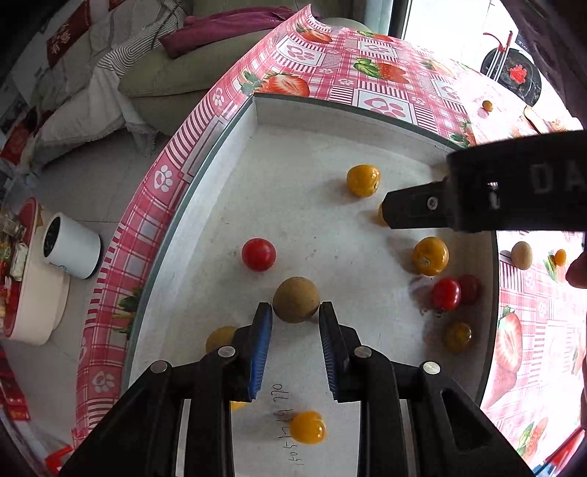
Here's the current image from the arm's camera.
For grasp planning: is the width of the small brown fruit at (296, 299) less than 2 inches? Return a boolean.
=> true
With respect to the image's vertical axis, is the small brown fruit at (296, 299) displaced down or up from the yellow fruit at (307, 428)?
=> up
